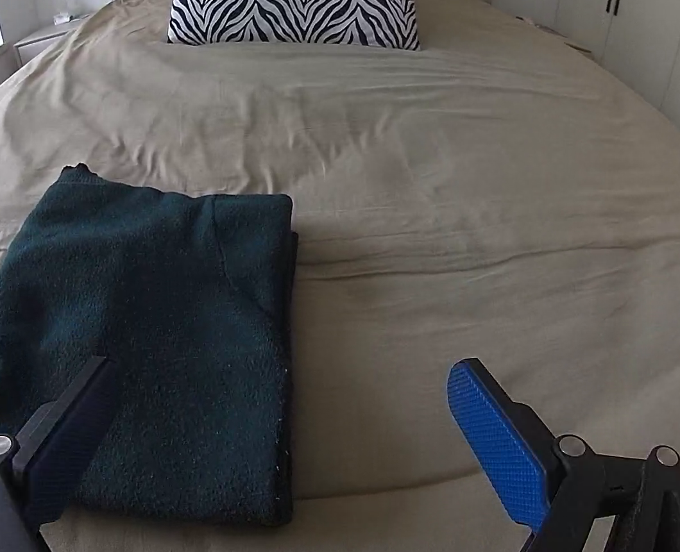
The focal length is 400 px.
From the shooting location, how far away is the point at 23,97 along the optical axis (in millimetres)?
496

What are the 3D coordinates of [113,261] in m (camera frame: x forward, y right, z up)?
(0.239, -0.153, 0.008)

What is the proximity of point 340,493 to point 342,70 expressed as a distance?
2.052ft

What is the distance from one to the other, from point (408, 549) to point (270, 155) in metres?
0.378

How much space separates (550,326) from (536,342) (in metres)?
0.022

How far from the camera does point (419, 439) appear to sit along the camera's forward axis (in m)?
0.218

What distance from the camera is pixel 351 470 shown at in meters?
0.203

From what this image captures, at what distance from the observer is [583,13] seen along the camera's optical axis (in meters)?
1.537

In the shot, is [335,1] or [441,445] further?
[335,1]

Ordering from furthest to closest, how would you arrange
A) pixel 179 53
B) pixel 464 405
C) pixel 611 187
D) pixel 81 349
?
pixel 179 53 > pixel 611 187 > pixel 81 349 > pixel 464 405

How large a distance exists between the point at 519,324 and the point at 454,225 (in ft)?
0.369

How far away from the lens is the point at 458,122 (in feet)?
1.661

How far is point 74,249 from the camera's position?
0.239 metres

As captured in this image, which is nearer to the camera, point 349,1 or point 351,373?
point 351,373

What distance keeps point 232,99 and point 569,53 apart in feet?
3.508

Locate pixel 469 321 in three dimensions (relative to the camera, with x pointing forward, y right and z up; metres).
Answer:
(0.280, 0.095, -0.034)

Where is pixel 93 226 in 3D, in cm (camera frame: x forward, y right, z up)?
(26.7, -19.1, 3.7)

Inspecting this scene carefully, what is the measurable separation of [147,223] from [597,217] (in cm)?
45.8

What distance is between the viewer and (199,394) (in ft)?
0.627

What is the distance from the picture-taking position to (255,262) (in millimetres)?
266

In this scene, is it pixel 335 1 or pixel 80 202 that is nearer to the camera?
pixel 80 202

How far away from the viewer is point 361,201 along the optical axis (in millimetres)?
363

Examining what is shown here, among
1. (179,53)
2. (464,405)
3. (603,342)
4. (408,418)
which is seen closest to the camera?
(464,405)
